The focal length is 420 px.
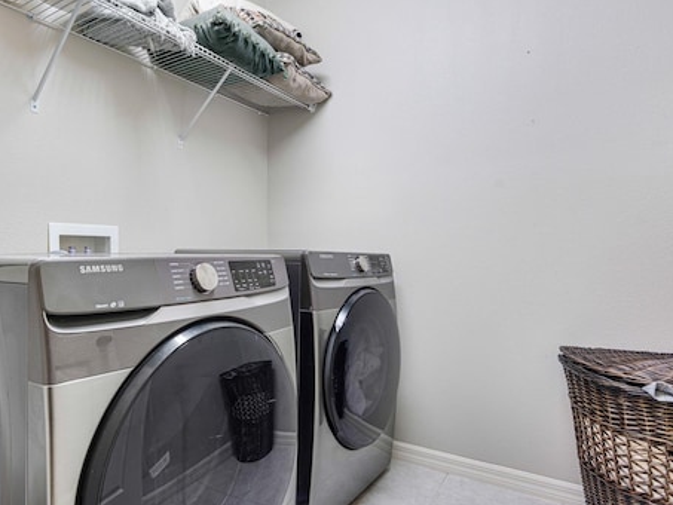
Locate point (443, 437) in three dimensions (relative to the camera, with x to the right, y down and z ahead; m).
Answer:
(0.45, 0.80, 1.87)

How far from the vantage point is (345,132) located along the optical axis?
2094 mm

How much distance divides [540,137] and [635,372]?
0.90m

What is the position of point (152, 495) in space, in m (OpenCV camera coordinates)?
(-0.32, 0.42, 0.71)

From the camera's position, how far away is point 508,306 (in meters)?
1.76

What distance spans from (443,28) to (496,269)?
106cm

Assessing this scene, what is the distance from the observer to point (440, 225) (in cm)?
188

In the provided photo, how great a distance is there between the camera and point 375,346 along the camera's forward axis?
1.60m

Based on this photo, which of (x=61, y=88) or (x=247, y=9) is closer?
(x=61, y=88)

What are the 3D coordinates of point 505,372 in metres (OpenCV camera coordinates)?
(0.67, 0.48, 1.76)

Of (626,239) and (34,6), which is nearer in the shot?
(34,6)

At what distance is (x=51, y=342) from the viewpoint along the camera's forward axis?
590mm

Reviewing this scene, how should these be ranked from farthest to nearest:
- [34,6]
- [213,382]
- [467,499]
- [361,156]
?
[361,156], [467,499], [34,6], [213,382]

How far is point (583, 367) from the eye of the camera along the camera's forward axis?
1.38 meters

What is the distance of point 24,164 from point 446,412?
182cm

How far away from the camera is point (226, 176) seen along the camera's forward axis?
2.00 m

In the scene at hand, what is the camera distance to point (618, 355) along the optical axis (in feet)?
4.90

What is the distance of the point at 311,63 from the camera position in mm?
1977

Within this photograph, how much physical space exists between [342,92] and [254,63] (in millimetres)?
589

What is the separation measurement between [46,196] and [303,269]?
0.83 metres

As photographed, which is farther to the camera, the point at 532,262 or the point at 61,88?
the point at 532,262

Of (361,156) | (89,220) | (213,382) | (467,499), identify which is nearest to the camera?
(213,382)

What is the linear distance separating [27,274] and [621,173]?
70.9 inches
